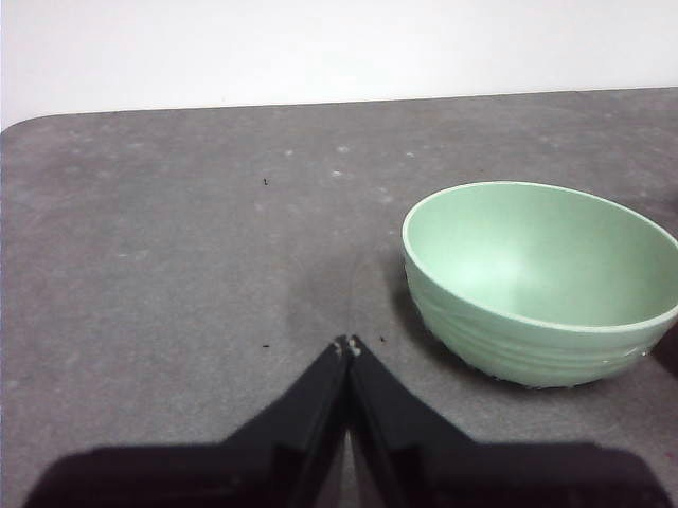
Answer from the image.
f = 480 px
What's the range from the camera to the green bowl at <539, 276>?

13.1 in

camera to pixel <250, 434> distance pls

3.2 in

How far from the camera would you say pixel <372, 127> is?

26.5 in

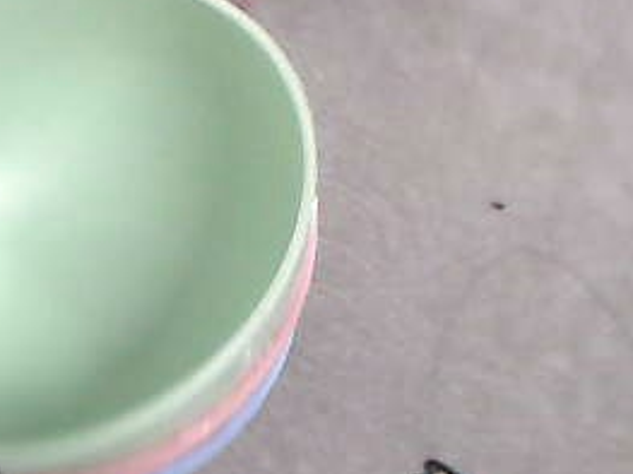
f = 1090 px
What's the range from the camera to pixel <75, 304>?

13.5 in

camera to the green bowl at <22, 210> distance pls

13.9 in

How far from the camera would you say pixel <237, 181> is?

12.6 in

